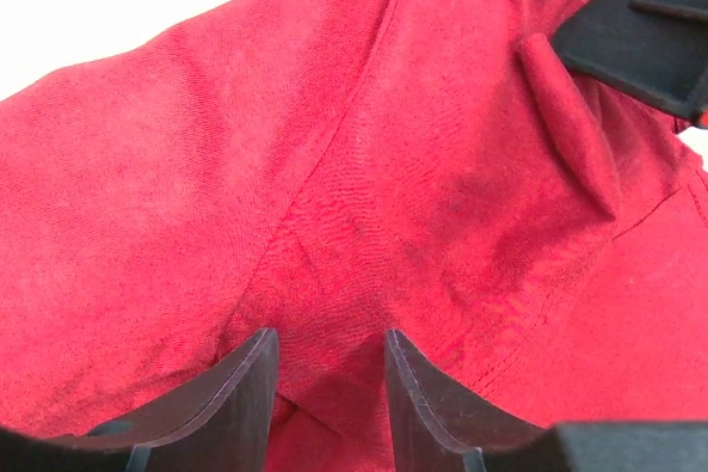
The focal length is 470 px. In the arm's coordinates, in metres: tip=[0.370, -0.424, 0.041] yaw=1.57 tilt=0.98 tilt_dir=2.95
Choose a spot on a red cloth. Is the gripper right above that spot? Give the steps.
Red cloth: at (328, 167)
Where the gripper would land: (325, 339)
Gap right in the picture ≈ 0.000 m
Gap up in the picture ≈ 0.055 m
Picture right, in the arm's axes = (cos(yaw), sin(yaw)) = (cos(1.57), sin(1.57)) = (0.001, 1.000)
Picture up, in the arm's axes = (-sin(yaw), cos(yaw)) = (-1.000, 0.001)
Move = gap right * picture right + gap up * picture up = 0.000 * (0.001, 1.000) + 0.055 * (-1.000, 0.001) = (-0.055, 0.000) m
Goal = tip + move = (0.370, -0.424) + (-0.055, 0.000) = (0.315, -0.424) m
Distance to move = sqrt((-0.055)^2 + 0.000^2) = 0.055 m
Lined up (within 0.02 m)? 0.055 >= 0.02, so no
